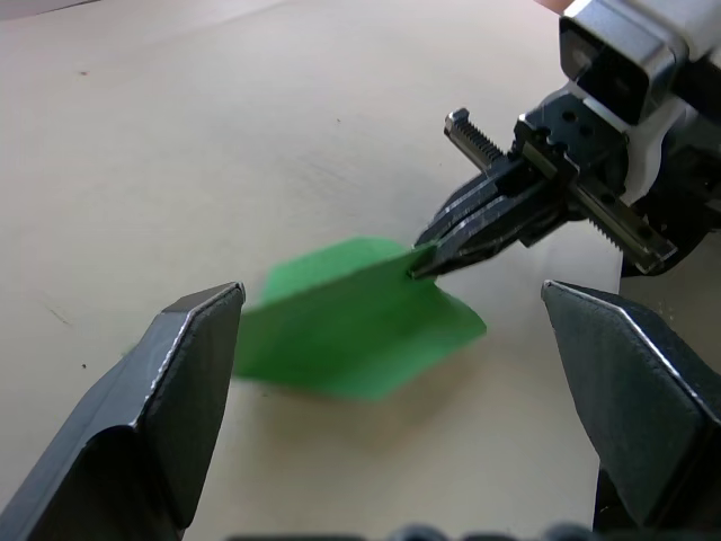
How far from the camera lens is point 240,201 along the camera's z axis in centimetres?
22.0

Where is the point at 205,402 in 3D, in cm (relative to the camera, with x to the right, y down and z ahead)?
(-2.7, 2.3, 7.7)

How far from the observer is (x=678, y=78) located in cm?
14.7

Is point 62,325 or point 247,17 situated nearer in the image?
point 62,325

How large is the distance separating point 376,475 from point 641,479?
0.11m

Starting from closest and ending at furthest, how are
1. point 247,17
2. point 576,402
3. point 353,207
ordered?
point 576,402, point 353,207, point 247,17

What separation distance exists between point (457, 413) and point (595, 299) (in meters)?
0.12

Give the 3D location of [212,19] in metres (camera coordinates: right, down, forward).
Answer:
(-0.108, -0.181, 0.317)

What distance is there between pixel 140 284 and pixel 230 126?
0.12m

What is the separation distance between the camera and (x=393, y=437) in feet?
0.57

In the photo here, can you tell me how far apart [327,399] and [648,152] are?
16.3 centimetres

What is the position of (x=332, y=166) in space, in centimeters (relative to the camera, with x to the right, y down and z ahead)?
(-1.6, -6.0, 25.8)

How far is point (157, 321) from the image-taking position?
7.5 cm

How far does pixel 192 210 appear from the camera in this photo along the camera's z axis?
20.7 centimetres

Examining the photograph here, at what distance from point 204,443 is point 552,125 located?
172 mm

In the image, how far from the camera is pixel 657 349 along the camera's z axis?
0.07m

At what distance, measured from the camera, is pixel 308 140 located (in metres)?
0.27

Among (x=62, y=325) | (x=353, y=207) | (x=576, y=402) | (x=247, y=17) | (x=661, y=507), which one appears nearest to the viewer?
(x=661, y=507)

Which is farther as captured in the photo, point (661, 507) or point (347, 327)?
point (347, 327)

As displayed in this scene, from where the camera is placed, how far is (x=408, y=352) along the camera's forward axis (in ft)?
0.62

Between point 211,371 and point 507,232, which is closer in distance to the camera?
point 211,371

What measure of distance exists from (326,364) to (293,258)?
0.06 metres

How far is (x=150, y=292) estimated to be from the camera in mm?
175
